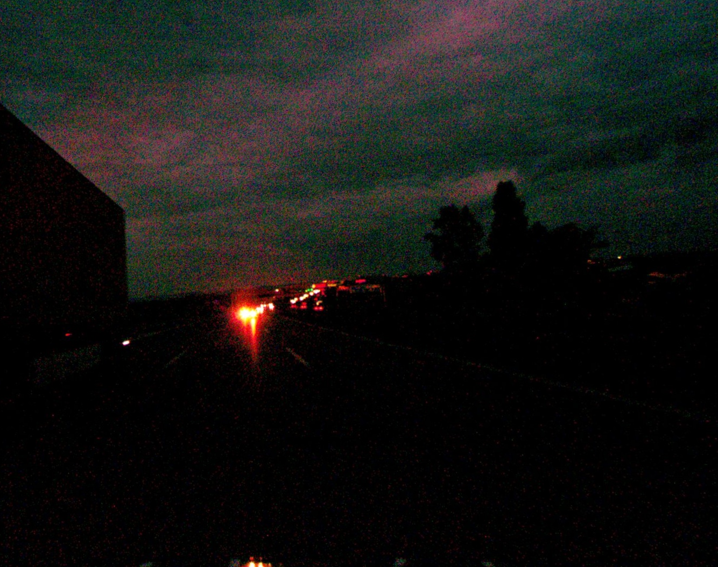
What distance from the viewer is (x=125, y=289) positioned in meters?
10.6

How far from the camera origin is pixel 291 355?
16.4 metres

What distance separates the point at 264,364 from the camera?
45.2 ft

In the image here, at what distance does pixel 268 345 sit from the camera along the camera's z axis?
20.5m

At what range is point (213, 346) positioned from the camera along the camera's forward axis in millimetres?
20355

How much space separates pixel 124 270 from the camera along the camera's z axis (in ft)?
34.6

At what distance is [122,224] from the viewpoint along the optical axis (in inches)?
418

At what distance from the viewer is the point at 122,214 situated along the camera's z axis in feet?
34.8
